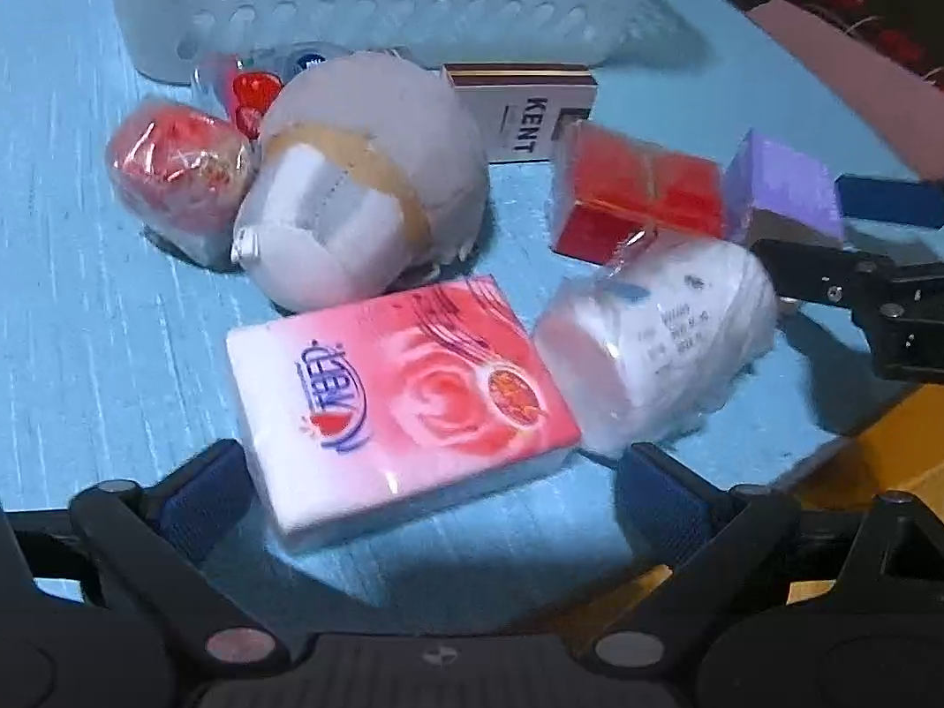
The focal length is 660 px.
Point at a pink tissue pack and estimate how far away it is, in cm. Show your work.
Pixel: (401, 406)
Endpoints: (247, 444), (547, 372)
Apparent span = √((547 − 247)² + (444 − 372)²) = 309 px
Physical span ≈ 7.0 cm
Distance from the camera = focal length × physical span / apparent span = 660 × 7.0 / 309 = 15.0 cm
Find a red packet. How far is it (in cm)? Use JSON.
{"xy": [617, 187], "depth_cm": 20.7}
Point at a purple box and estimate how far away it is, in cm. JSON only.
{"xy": [779, 191], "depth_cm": 19.9}
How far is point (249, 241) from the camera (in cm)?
15.7
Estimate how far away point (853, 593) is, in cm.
6.1
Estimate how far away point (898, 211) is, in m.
0.22
